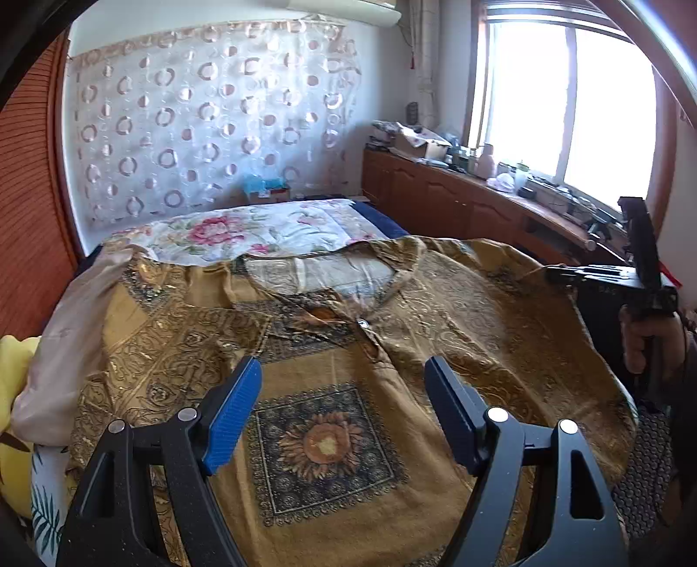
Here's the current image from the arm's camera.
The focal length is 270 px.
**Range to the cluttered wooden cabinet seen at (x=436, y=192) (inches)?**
About 59.6 inches

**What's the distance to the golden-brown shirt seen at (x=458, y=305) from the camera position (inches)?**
About 12.5 inches

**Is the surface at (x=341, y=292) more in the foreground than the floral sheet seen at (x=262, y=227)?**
Yep

